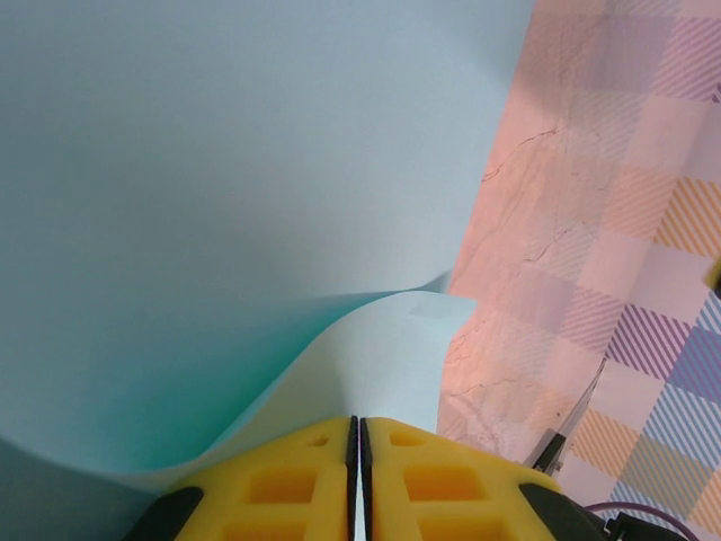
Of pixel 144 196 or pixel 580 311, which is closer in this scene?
pixel 144 196

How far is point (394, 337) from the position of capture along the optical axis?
0.10 m

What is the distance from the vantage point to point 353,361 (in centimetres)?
8.7

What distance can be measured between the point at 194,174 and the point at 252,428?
0.04 meters

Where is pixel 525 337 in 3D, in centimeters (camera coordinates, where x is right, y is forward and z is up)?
(7.7, 19.9, -3.0)

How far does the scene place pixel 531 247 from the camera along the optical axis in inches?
6.21

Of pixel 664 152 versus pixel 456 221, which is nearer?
pixel 456 221

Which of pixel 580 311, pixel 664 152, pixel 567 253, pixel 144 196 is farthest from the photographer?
pixel 664 152

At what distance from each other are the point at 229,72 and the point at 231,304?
29mm

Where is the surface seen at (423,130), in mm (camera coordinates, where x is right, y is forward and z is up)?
(13, 81, 26)

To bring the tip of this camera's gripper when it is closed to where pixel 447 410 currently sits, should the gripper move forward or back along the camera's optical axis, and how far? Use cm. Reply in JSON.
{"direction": "forward", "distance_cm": 5.8}

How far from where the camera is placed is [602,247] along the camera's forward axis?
27.1 centimetres

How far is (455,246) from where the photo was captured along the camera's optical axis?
0.11 m

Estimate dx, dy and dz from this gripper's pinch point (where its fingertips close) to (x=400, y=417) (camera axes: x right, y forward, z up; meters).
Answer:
(0.011, 0.016, -0.001)

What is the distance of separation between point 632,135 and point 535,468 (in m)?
0.32

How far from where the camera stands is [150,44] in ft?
0.14

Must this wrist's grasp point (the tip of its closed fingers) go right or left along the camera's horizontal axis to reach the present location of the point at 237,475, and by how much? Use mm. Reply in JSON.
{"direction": "left", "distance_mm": 19}

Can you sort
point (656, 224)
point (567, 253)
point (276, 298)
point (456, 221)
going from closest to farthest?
point (276, 298) < point (456, 221) < point (567, 253) < point (656, 224)

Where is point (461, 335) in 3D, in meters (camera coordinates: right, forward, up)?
(0.033, 0.134, -0.019)

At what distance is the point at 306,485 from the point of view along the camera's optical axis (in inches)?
2.73

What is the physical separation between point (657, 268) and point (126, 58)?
2.241 feet

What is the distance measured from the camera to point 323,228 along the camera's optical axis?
70mm

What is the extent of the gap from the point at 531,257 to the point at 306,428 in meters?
0.11

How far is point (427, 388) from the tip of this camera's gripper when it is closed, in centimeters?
3.0

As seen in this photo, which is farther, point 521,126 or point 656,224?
point 656,224

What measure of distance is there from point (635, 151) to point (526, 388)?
14.7 cm

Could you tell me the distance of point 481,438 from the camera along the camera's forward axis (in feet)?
0.67
